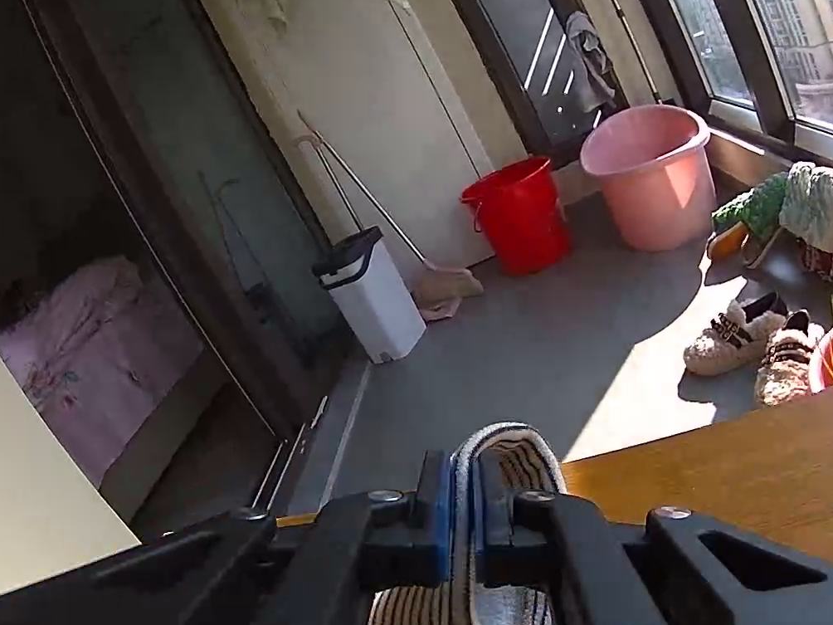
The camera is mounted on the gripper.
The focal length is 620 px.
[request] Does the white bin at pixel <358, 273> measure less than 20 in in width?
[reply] Yes.
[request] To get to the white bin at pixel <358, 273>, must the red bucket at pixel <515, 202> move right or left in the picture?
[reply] Left.
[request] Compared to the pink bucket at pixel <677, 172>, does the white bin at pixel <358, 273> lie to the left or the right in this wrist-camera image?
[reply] Left.
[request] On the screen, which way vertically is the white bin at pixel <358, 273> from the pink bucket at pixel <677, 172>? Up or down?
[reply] Down.
